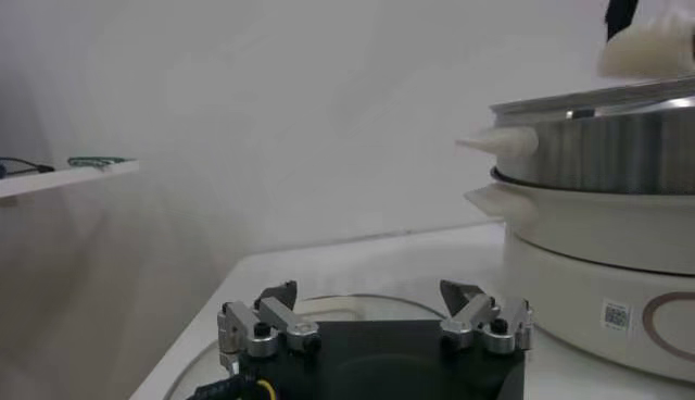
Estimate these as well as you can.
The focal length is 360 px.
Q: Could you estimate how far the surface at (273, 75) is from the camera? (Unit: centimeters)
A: 63.4
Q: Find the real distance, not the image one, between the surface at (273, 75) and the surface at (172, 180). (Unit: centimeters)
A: 27.5
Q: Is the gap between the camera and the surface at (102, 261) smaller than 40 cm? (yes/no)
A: No
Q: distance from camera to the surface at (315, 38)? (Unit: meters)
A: 0.622
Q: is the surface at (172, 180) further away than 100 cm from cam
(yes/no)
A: No
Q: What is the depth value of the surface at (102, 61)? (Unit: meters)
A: 0.626
